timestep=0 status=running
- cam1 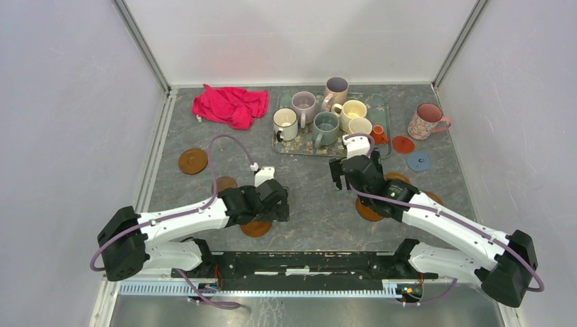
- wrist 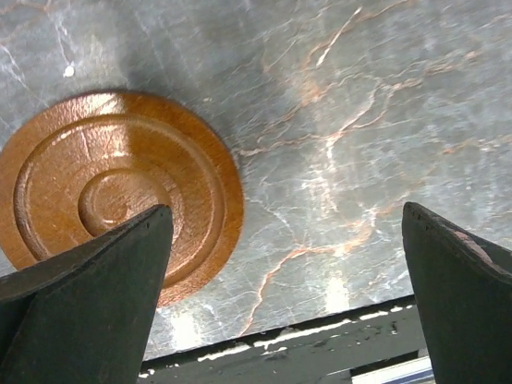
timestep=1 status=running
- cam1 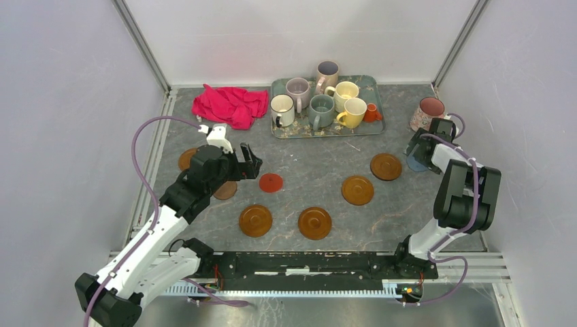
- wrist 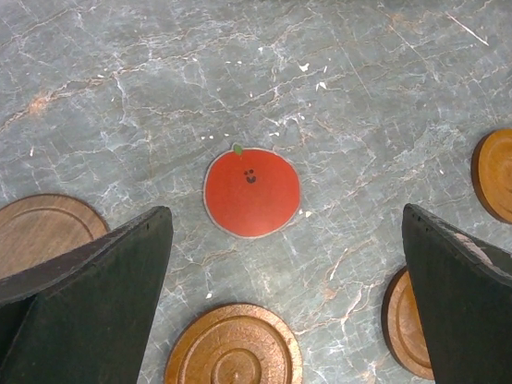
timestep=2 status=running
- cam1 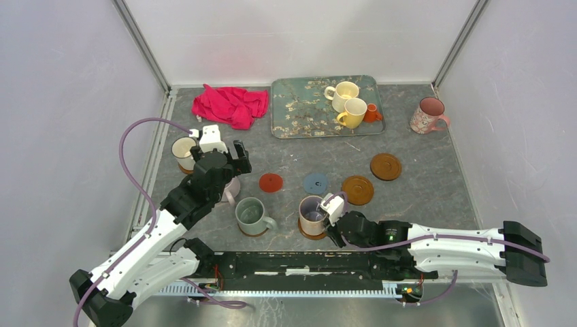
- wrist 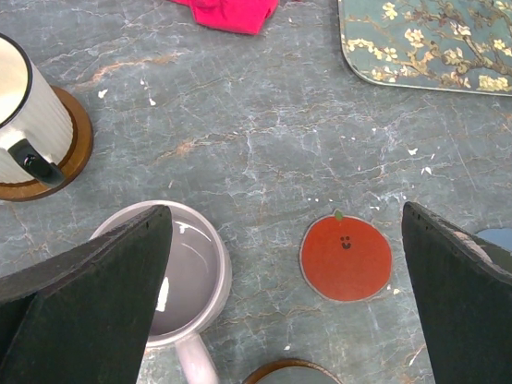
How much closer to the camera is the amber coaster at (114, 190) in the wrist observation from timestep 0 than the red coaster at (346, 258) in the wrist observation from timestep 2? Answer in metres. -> 0.185
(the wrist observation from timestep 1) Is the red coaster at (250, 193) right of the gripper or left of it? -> left
